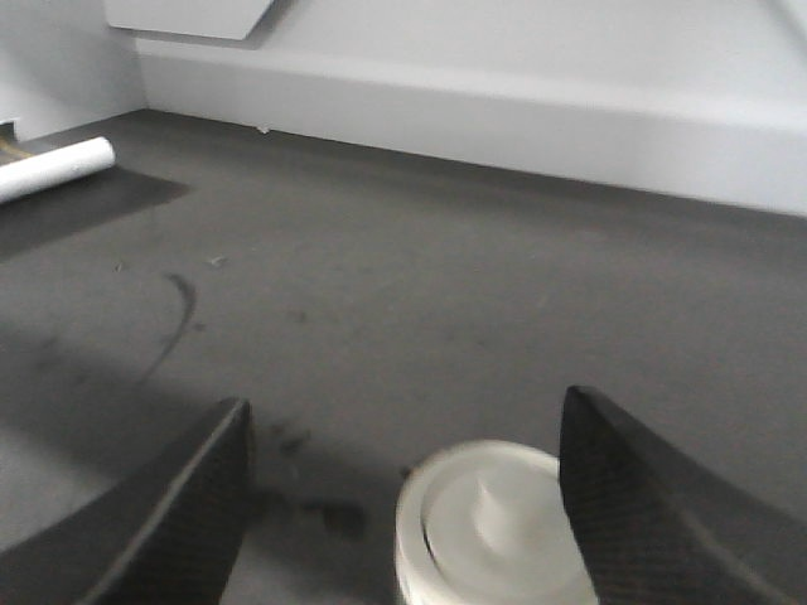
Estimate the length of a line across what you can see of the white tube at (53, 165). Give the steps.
Physical span ≈ 3.6 cm
Endpoints: (48, 151), (59, 182)
Span in pixels = √((59 - 48)² + (182 - 151)²) = 33 px
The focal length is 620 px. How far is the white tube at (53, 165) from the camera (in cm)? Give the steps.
Depth = focal length · physical span / span in pixels = 620 · 3.6 / 33 = 67.6 cm
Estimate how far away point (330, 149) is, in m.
0.874
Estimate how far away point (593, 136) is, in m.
0.747
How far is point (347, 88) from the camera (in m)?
0.866
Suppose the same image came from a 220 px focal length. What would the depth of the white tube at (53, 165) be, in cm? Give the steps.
Depth = focal length · physical span / span in pixels = 220 · 3.6 / 33 = 24.0 cm
